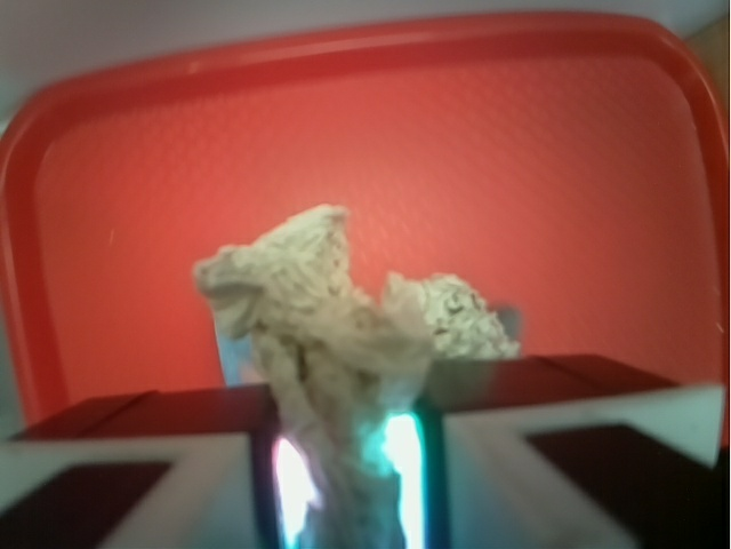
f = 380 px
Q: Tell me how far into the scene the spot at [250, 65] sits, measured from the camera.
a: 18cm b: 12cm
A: a
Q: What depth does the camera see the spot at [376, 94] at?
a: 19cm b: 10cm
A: a
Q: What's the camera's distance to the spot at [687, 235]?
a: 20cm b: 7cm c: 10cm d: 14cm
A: a
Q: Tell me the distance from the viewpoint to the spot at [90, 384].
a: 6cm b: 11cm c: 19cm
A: c
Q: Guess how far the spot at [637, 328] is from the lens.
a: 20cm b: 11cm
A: a
